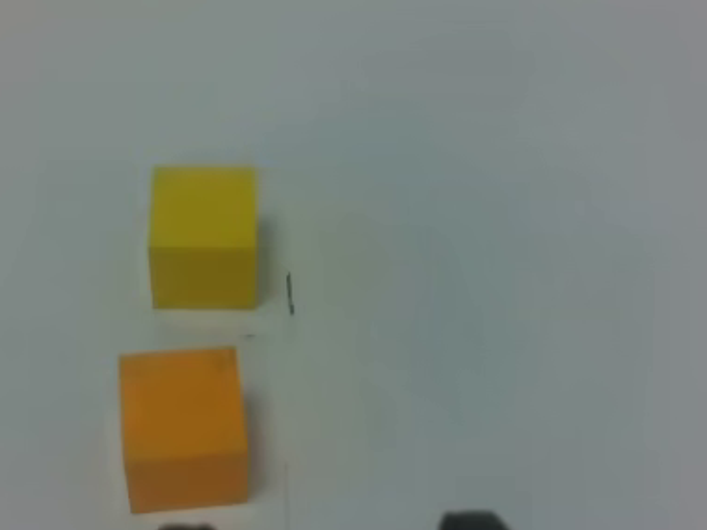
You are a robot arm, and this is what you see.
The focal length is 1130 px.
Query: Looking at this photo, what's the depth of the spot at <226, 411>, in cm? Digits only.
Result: 36.0
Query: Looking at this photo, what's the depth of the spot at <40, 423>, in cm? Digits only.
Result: 38.4
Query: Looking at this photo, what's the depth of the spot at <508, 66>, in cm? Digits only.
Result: 52.7
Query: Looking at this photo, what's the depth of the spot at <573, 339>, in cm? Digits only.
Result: 43.2
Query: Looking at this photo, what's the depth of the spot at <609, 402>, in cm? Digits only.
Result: 41.5
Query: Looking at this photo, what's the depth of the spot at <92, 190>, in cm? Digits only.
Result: 45.4
